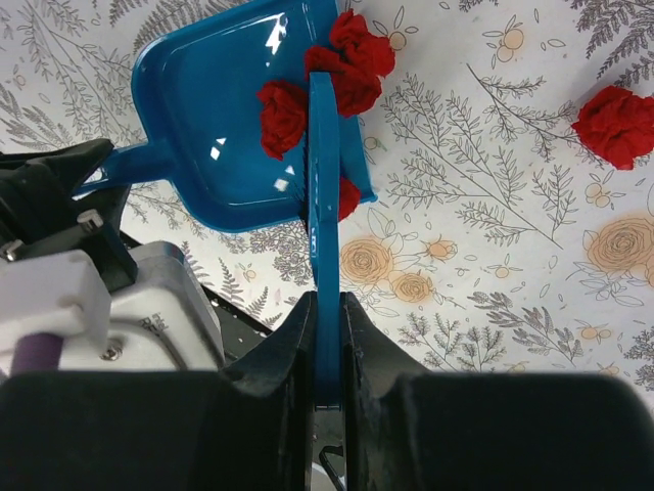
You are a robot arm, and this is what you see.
Prompt: Which sits in front relative to the camera, the spot at pixel (367,461) or the spot at pixel (197,94)?
Response: the spot at pixel (367,461)

Prompt: Is the spot at pixel (330,132) farther from the camera than the spot at pixel (278,280), or is it the other way around?
Response: the spot at pixel (278,280)

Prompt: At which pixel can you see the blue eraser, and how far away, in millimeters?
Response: I can't find the blue eraser in this picture.

Prompt: Where in the image can you see the thin blue brush?
Response: (323,206)

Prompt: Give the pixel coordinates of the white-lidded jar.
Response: I don't see the white-lidded jar anywhere in the frame.

